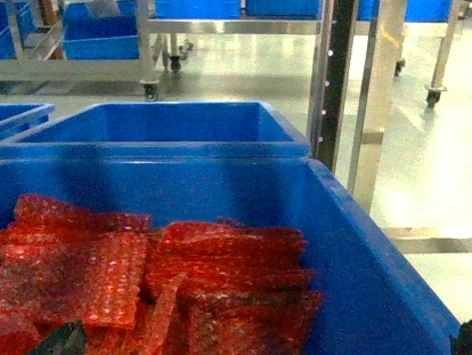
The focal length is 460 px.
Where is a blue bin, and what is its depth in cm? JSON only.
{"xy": [192, 129], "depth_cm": 93.3}
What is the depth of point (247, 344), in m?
0.361
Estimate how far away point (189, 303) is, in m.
0.389
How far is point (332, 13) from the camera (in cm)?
67.7
